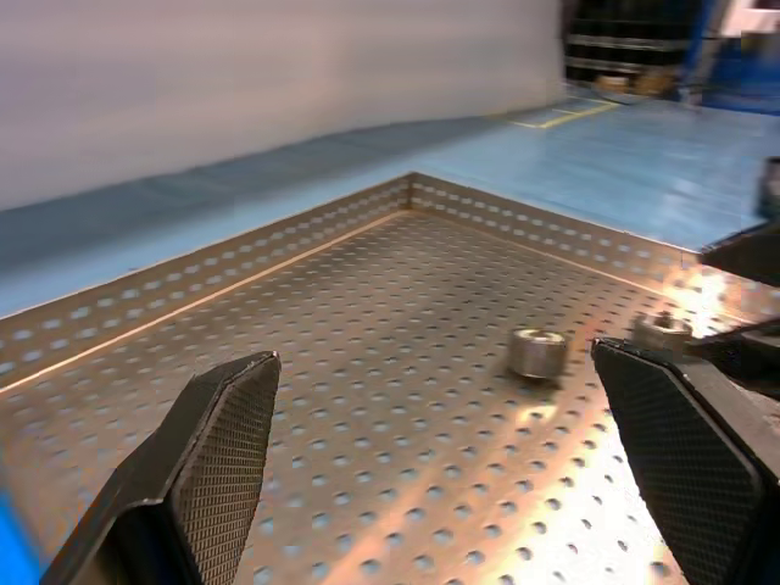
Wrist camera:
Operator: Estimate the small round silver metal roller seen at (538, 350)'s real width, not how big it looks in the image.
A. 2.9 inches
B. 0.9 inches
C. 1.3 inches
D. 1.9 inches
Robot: C
